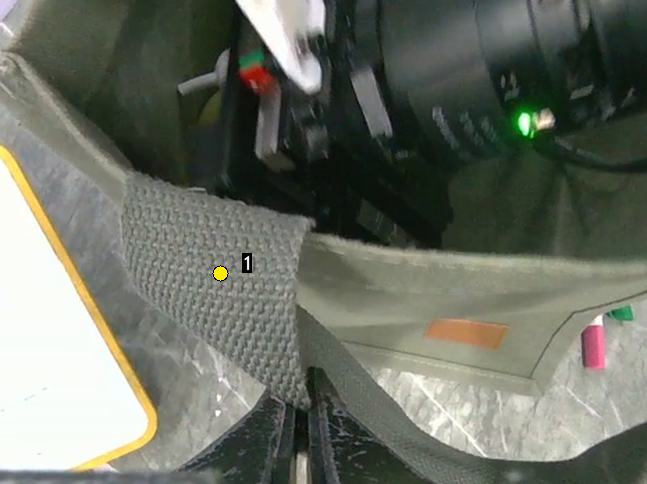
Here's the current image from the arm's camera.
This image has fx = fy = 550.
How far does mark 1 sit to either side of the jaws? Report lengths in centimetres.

1.9 left

